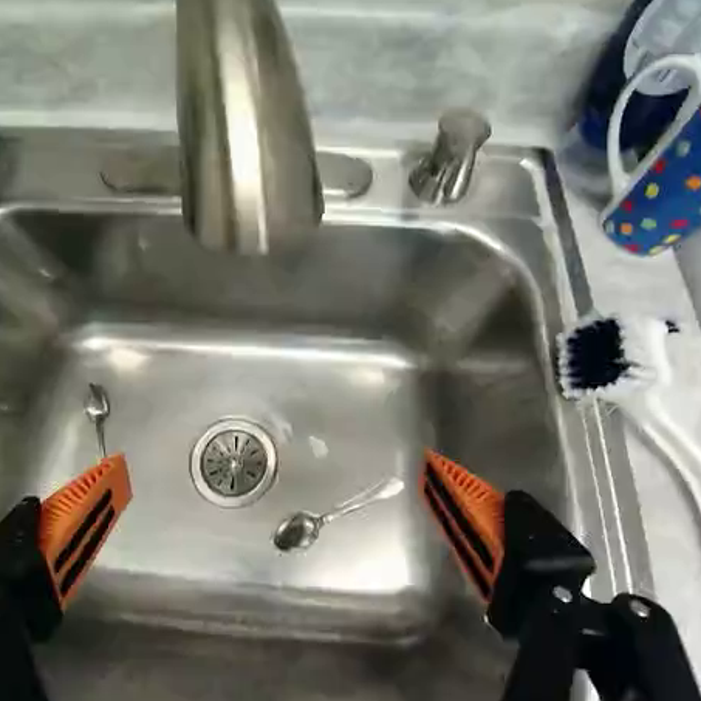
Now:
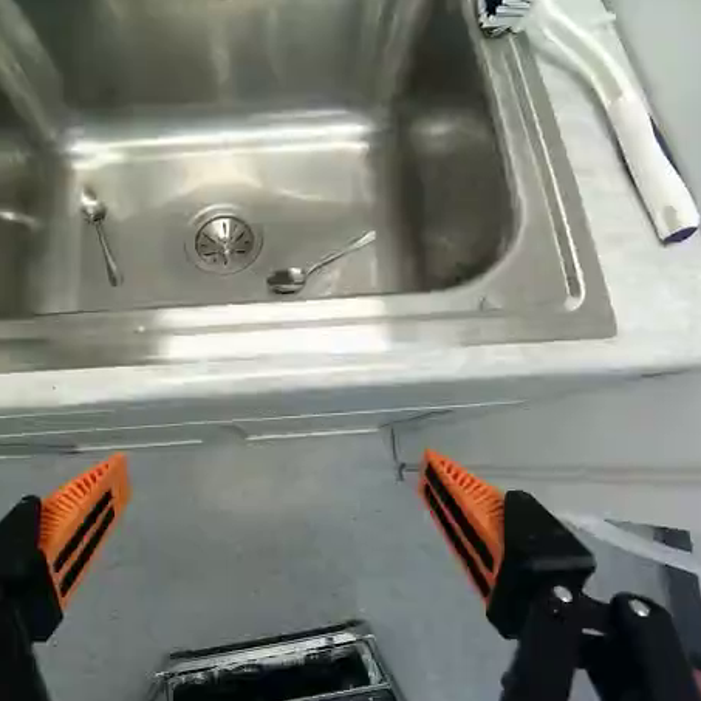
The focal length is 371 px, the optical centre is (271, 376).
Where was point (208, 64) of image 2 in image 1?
[238, 292]
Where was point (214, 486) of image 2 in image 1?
hidden
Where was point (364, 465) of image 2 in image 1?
hidden
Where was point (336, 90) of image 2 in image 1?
[374, 322]
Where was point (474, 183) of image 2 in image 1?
hidden
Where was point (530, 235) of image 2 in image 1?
hidden
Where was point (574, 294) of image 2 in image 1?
out of view
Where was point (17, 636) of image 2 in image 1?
on the gripper
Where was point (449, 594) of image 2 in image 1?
out of view
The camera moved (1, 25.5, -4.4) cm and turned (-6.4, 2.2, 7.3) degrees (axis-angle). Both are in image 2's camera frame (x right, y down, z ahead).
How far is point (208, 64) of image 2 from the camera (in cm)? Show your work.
Same point in image 1: (238, 292)
Lens distortion: small
Without the rotation = (238, 292) rotated by (6.4, -2.2, -7.3) degrees = (209, 253)
Shift in y = 253 − 64 = 189 px
Pixels from centre = 253 − 376 = -123 px
Depth = (focal length × move down − pixels from centre × move ahead) ÷ shift = (371 × 25.5 − (-123) × (-4.4)) ÷ 189 = (9460.5 − 541.2) ÷ 189 = 8919.3 ÷ 189 = 47.2 cm
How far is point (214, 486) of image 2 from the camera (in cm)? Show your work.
Same point in image 1: hidden, so can't triangulate
Depth by eye ≈ 105.0 cm
